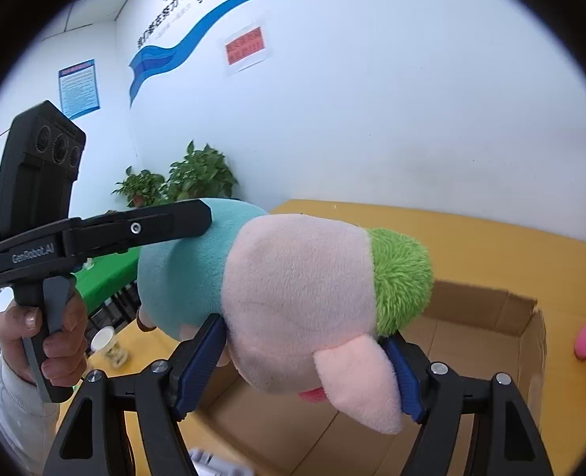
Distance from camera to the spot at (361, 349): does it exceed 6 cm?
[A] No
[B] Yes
[B]
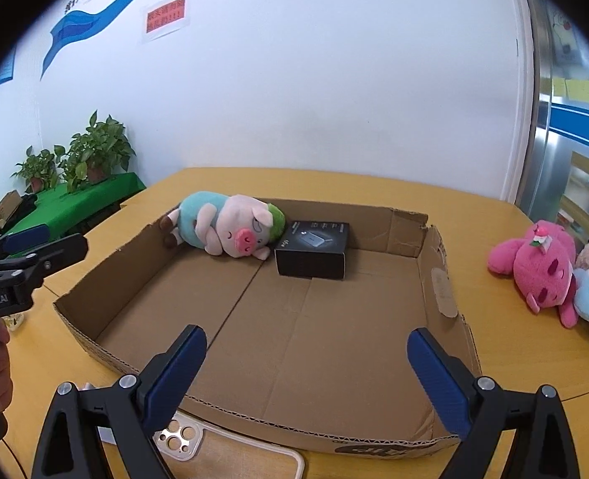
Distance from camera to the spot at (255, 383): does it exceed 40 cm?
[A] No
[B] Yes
[A]
